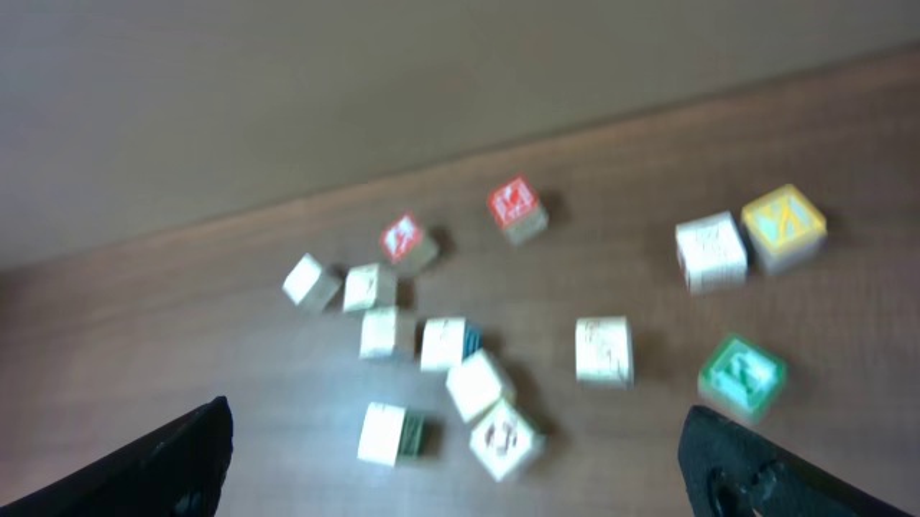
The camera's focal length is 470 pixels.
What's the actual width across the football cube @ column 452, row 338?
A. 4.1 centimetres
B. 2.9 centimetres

A

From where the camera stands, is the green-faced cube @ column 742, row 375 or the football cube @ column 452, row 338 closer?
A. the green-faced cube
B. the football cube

A

